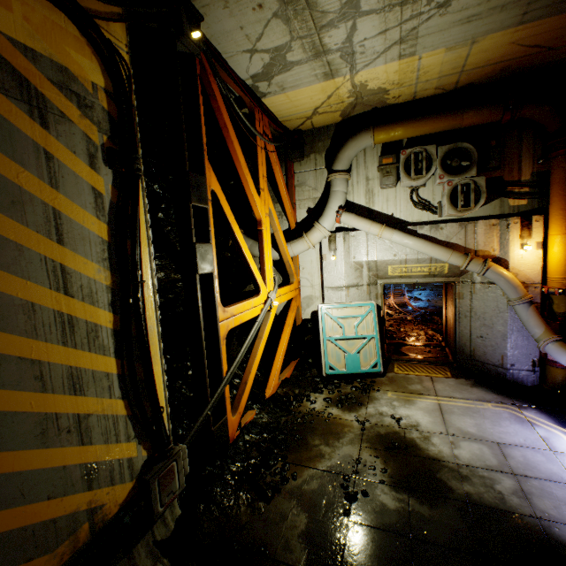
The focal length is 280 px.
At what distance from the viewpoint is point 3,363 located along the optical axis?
7.07 ft

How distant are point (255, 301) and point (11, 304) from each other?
420 cm

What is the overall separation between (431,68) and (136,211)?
6.53 metres

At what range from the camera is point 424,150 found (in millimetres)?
6863

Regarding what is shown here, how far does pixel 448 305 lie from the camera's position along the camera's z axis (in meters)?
8.94

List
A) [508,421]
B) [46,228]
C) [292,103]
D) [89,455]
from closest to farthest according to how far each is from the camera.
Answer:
[46,228], [89,455], [508,421], [292,103]

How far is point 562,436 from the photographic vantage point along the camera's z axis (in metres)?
5.04

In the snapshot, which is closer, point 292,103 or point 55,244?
point 55,244

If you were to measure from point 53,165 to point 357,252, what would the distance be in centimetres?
695

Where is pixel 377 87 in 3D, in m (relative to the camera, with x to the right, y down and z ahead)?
(2.15, -4.45, 6.45)

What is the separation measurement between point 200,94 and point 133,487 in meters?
5.48

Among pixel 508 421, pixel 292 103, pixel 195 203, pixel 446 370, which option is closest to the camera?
pixel 195 203

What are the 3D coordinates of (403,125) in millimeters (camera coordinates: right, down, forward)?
(2963, -3874, 6945)

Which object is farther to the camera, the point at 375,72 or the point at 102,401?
the point at 375,72

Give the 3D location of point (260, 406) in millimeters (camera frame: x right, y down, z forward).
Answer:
(-491, 2685, 6160)

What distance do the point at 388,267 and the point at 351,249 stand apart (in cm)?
115

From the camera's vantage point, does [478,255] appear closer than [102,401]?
No

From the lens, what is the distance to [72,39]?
8.76 ft

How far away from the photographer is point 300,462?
4.80 m

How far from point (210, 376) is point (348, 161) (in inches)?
250

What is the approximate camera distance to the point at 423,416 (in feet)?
19.4

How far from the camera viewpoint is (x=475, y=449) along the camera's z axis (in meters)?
4.85

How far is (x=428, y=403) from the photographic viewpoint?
6.34 meters
